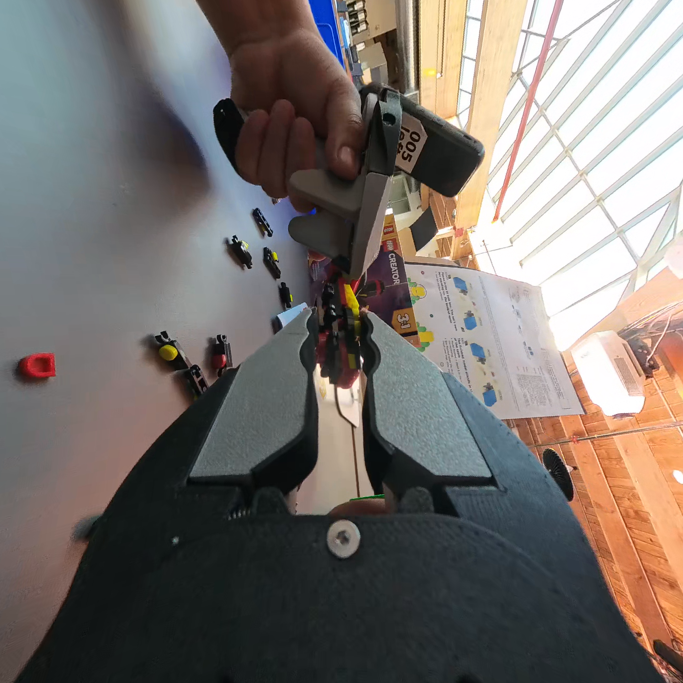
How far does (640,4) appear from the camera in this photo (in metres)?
3.881

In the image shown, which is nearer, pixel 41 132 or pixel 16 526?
pixel 16 526

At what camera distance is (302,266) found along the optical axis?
41.0cm

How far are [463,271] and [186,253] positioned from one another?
1.654 ft

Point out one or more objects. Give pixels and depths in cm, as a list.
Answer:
- glazed skylight roof [591,129]: 474.6 cm

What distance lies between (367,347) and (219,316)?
129mm

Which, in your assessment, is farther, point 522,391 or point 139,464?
point 522,391

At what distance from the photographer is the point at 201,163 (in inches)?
8.14

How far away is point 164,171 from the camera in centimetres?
17.0

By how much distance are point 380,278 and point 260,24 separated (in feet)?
0.865

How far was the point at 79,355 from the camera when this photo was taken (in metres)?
0.108

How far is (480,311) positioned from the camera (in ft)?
1.725

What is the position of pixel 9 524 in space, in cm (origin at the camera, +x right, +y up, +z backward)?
(-9.5, -5.2, -8.2)

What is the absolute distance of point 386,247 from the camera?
1.344ft

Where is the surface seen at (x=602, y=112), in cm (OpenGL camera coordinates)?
(412.7, 361.0, -452.6)

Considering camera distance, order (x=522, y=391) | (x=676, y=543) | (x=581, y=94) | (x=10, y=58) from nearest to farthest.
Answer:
(x=10, y=58), (x=522, y=391), (x=676, y=543), (x=581, y=94)

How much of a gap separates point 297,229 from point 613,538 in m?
6.237

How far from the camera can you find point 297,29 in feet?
0.626
